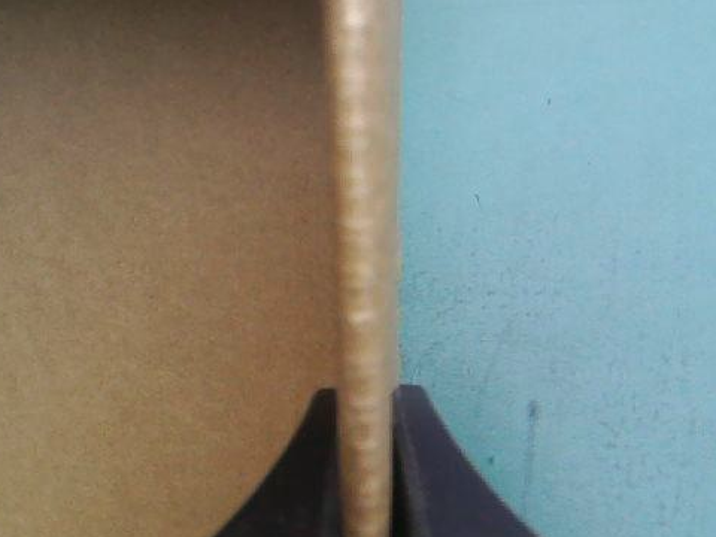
d(the surface at (x=586, y=475), the cover at (x=600, y=223)) - 15.7 cm
d(the surface at (x=643, y=269), the surface at (x=554, y=446)) - 12.3 cm
d(the surface at (x=549, y=199), the surface at (x=427, y=479)) - 41.9 cm
d(the surface at (x=707, y=381), the surface at (x=409, y=127)) - 25.3 cm
the surface at (x=427, y=479)-to-cover at (x=600, y=223) depth gap - 38.3 cm
closest between the surface at (x=549, y=199) and the surface at (x=586, y=475) - The surface at (x=586, y=475)
the surface at (x=409, y=127) distance from viewpoint - 52.6 cm
